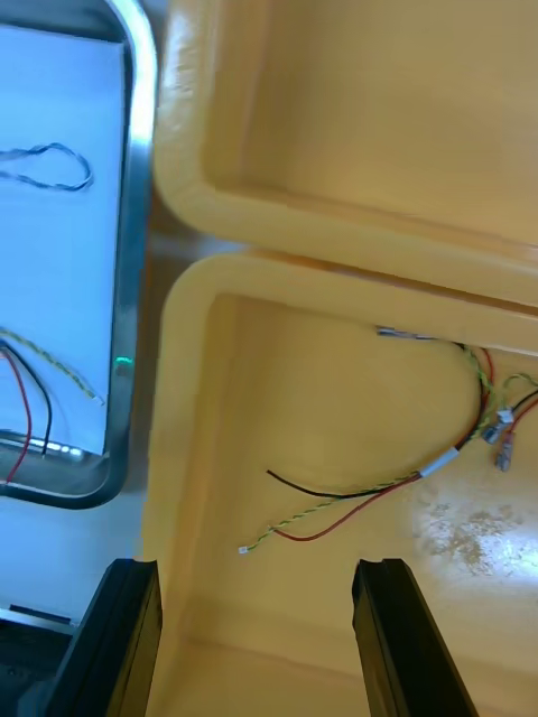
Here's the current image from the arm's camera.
* **which nearer the point at (x=279, y=676) vs the point at (x=268, y=268):** the point at (x=268, y=268)
* **which nearer the point at (x=428, y=40) vs the point at (x=305, y=492):** the point at (x=428, y=40)
* **the point at (x=469, y=445) observed depth:** 243 mm
